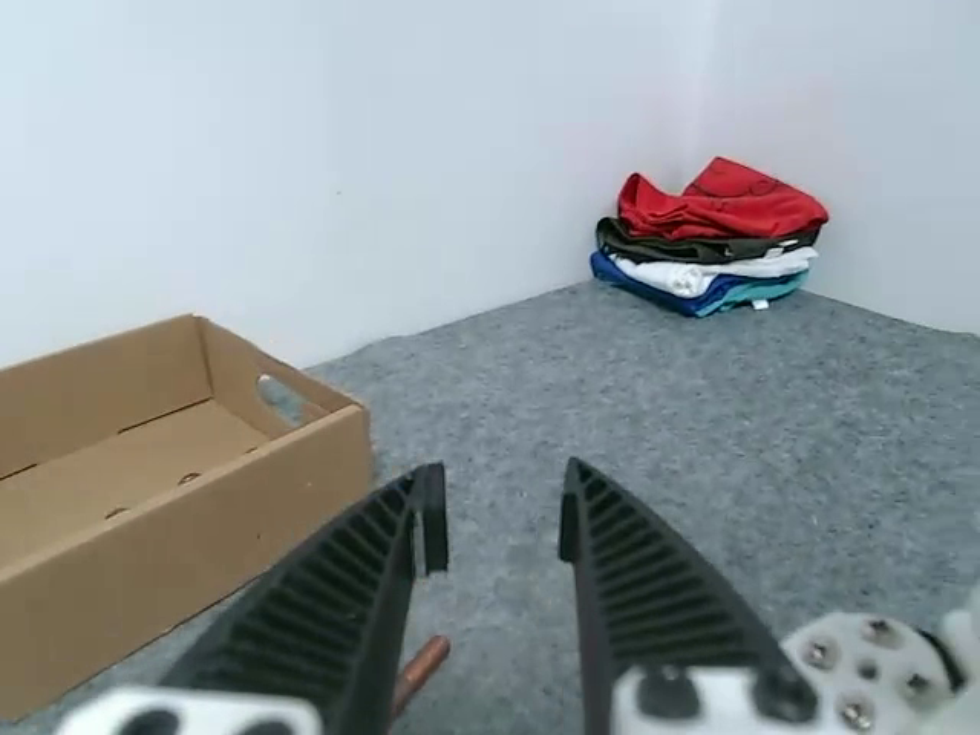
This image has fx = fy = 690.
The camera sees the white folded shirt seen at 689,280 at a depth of 61.9 centimeters.
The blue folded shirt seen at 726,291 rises 3.0 centimeters from the table.
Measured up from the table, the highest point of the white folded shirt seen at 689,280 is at 4.4 centimeters.
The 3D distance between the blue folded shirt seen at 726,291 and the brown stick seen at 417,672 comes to 47.1 centimeters.
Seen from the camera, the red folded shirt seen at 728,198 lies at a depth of 70.7 centimeters.
